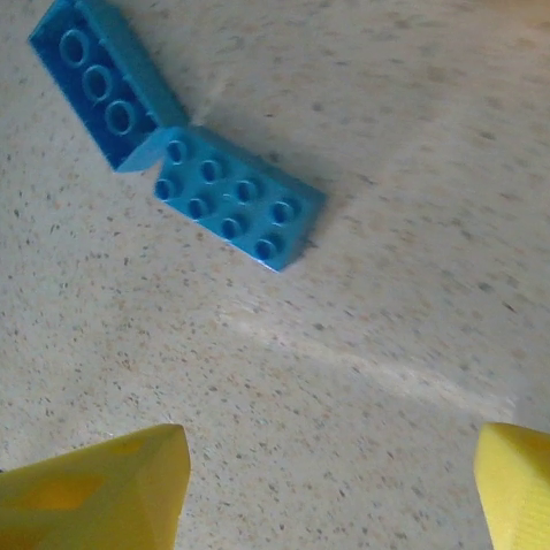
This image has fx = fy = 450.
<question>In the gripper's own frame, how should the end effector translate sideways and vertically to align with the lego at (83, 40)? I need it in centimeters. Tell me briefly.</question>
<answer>Shift 9.5 cm to the left and 7.8 cm up.</answer>
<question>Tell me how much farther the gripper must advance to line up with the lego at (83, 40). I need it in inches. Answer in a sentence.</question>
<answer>To be level with the lego at (83, 40), the gripper must still advance 5.0 in.</answer>
